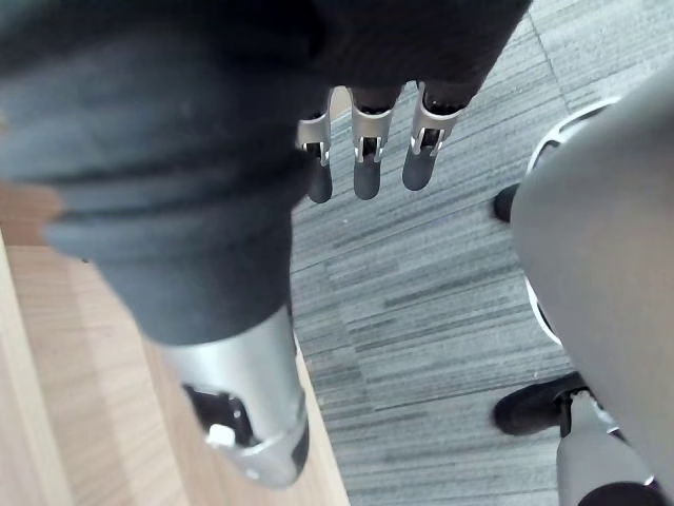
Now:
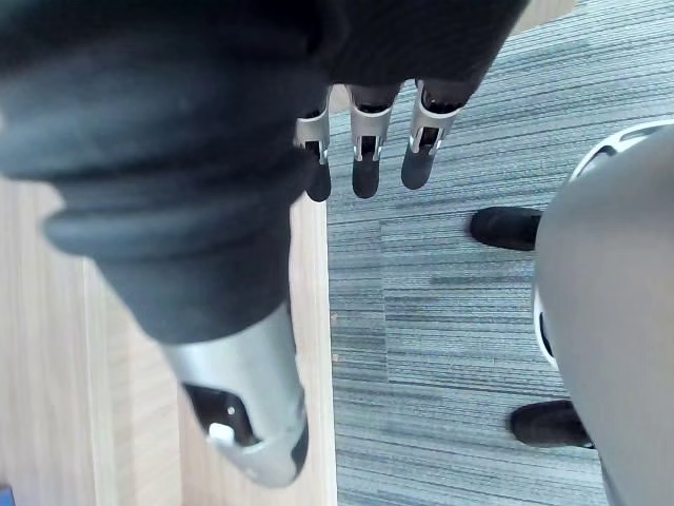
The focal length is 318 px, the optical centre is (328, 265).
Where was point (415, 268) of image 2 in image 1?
[367, 297]
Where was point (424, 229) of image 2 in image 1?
[365, 259]
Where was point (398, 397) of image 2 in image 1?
[389, 424]
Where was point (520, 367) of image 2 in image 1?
[487, 363]
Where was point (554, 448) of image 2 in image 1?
[541, 432]
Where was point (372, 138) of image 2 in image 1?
on the gripper
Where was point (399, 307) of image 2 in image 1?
[364, 336]
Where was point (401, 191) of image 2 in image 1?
[335, 230]
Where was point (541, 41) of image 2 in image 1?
hidden
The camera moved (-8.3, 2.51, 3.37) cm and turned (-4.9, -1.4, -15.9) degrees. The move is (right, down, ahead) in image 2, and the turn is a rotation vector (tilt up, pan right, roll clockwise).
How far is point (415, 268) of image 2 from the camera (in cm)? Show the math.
Match in image 1: (367, 297)
Lens distortion: small
Without the rotation = (367, 297) rotated by (4.9, 1.4, 15.9) degrees = (368, 281)
Shift in x = 368 - 415 = -47 px
Pixels from centre = 368 - 328 = 40 px
Depth = (focal length * move right - pixels from centre * move ahead) / shift = (318 * (-8.3) - 40 * 3.37) / (-47) = (-2639.4 - 134.8) / (-47) = -2774.2 / (-47) = 59.0 cm
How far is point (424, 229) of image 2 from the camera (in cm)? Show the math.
Match in image 1: (365, 259)
Lens distortion: small
Without the rotation = (365, 259) rotated by (4.9, 1.4, 15.9) degrees = (377, 244)
Shift in x = 377 - 424 = -47 px
Pixels from centre = 377 - 328 = 49 px
Depth = (focal length * move right - pixels from centre * move ahead) / shift = (318 * (-8.3) - 49 * 3.37) / (-47) = (-2639.4 - 165.13) / (-47) = -2804.53 / (-47) = 59.7 cm
